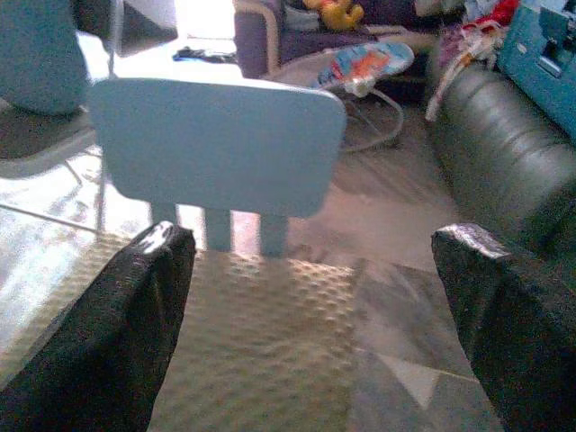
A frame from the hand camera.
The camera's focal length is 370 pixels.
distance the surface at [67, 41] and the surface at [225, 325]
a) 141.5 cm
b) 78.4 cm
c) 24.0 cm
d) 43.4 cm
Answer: b
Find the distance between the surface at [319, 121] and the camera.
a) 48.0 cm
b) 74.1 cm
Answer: a
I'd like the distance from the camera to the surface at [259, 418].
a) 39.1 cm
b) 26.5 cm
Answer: a
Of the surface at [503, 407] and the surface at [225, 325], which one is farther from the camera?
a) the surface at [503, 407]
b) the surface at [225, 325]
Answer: b
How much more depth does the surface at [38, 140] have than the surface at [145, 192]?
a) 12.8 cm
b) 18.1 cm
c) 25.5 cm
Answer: c
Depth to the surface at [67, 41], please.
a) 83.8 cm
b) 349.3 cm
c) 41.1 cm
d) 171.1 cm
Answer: a
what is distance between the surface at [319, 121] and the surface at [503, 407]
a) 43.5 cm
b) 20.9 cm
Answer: a
